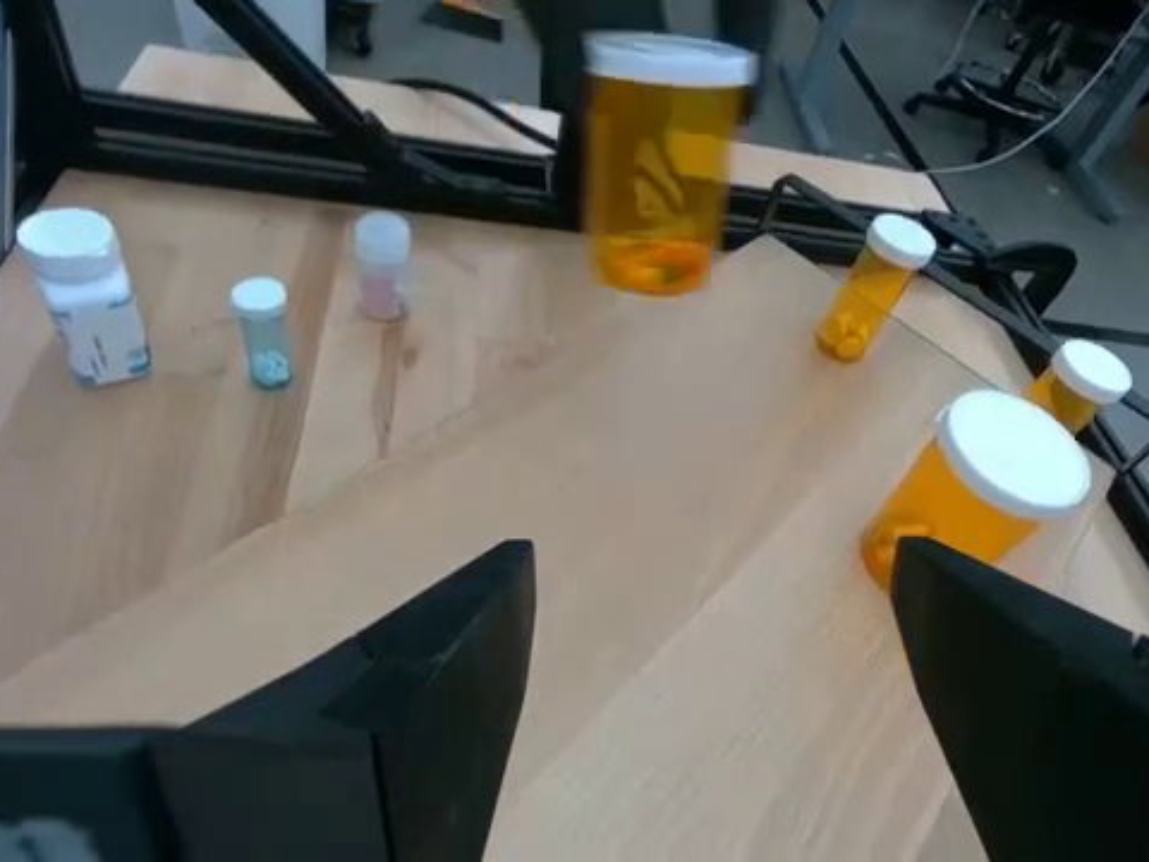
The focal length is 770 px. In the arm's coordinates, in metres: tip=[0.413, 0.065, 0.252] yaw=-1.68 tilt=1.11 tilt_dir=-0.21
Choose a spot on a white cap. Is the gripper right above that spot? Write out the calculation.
White cap: pixel (1013, 453)
Going straight down, the gripper lands at: (585, 818)
Error right in the image ~ 0.112 m
Error up in the image ~ 0.087 m
Image right, in the arm's axes = (cos(yaw), sin(yaw)) = (cos(-1.68), sin(-1.68)) = (-0.109, -0.994)
Image up, in the arm's axes = (-sin(yaw), cos(yaw)) = (0.994, -0.109)
Move = error right * image right + error up * image up = 0.112 * (-0.109, -0.994) + 0.087 * (0.994, -0.109) = (0.074, -0.121) m
Target = tip + move = (0.413, 0.065) + (0.074, -0.121) = (0.487, -0.056) m
Length of the move = sqrt(0.074**2 + (-0.121)**2) = 0.142 m
Lined up (within 0.02 m)? 0.142 >= 0.02, so no
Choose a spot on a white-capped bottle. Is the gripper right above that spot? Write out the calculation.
White-capped bottle: pixel (68, 238)
Going straight down, the gripper lands at: (585, 818)
Error right in the image ~ -0.253 m
Error up in the image ~ 0.255 m
Image right, in the arm's axes = (cos(yaw), sin(yaw)) = (cos(-1.68), sin(-1.68)) = (-0.109, -0.994)
Image up, in the arm's axes = (-sin(yaw), cos(yaw)) = (0.994, -0.109)
Move = error right * image right + error up * image up = -0.253 * (-0.109, -0.994) + 0.255 * (0.994, -0.109) = (0.281, 0.224) m
Target = tip + move = (0.413, 0.065) + (0.281, 0.224) = (0.694, 0.289) m
Length of the move = sqrt(0.281**2 + 0.224**2) = 0.359 m
Lined up (within 0.02 m)? 0.359 >= 0.02, so no
